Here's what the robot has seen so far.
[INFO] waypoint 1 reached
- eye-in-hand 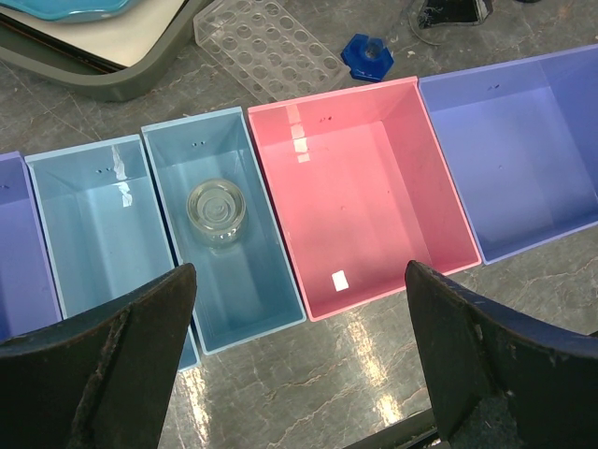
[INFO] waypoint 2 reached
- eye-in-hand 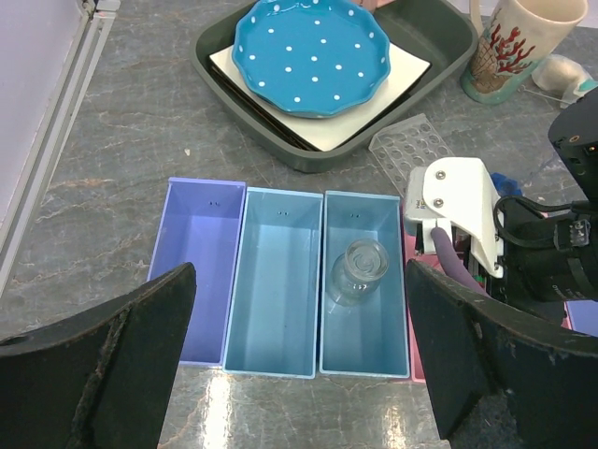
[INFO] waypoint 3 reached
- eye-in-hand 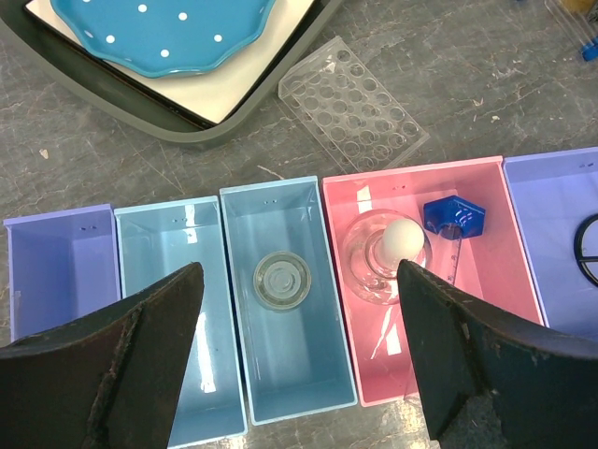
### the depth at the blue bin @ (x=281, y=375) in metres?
0.318 meters.

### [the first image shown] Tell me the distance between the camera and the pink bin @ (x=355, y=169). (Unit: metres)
0.364 meters.

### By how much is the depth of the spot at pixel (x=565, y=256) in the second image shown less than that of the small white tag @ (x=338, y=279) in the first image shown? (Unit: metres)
0.124 meters.

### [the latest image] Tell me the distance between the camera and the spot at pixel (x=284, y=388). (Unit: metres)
0.315 meters.

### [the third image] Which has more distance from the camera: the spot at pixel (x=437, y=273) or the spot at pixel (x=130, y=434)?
The spot at pixel (x=437, y=273).

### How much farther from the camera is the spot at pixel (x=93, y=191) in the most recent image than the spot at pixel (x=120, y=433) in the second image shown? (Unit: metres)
0.248 meters.

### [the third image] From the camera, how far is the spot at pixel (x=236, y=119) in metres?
0.295 meters.

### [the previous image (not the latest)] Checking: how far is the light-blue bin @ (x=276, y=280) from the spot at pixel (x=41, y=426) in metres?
0.328 meters.

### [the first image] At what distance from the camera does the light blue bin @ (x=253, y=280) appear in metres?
0.326 meters.

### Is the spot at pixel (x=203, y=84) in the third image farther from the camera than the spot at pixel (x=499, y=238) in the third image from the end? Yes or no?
No.

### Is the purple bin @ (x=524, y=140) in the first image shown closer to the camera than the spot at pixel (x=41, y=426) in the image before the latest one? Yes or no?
No.

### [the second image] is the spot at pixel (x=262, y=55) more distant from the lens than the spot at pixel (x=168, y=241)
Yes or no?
Yes.

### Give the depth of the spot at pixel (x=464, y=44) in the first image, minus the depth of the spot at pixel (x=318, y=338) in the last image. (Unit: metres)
0.097 meters.

